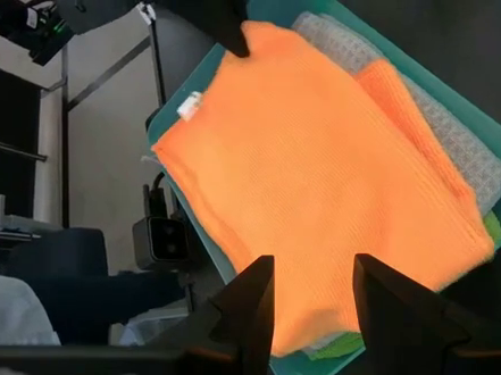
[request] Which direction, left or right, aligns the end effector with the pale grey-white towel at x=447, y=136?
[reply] right
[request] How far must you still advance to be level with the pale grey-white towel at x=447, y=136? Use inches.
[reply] approx. 4.3 in
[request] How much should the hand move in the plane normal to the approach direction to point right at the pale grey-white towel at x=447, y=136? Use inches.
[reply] right: 3.3 in / up: 0.8 in
